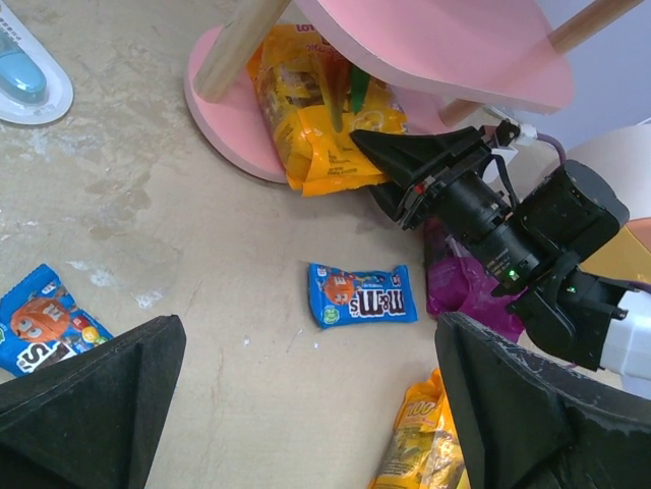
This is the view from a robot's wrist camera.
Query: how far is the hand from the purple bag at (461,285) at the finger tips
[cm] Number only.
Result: 36.5
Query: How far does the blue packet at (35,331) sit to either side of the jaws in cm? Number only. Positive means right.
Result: -18.1
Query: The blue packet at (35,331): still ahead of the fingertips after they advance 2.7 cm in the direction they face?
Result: Yes
